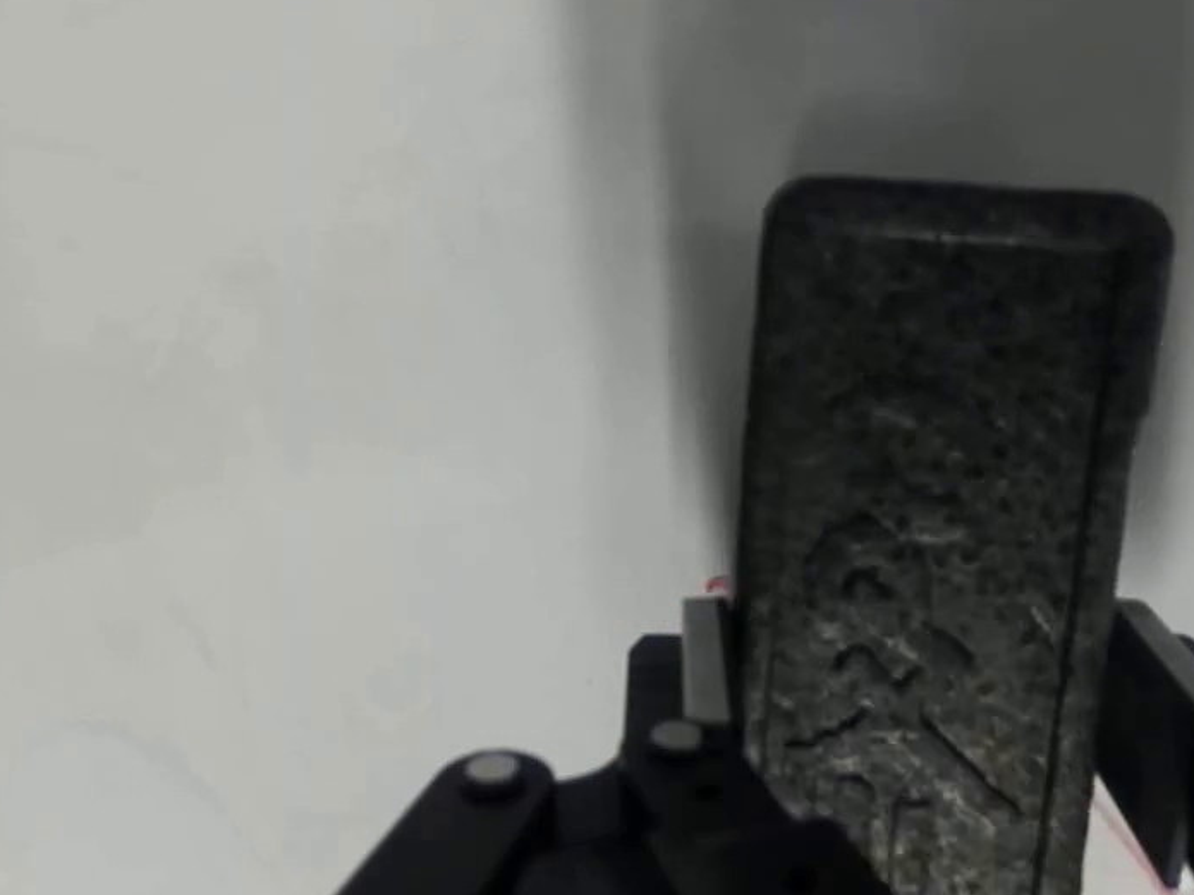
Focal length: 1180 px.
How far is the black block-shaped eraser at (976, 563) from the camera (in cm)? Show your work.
True size ≈ 4.9 cm
Endpoints: (736, 537), (1115, 579)
Size in the image = √((1115 - 736)² + (579 - 537)²) = 381 px
Depth = focal length × true size / size in the image = 1180 × 4.9 / 381 = 15.2 cm
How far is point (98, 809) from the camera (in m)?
0.225
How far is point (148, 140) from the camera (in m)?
0.200
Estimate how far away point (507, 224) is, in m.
0.196
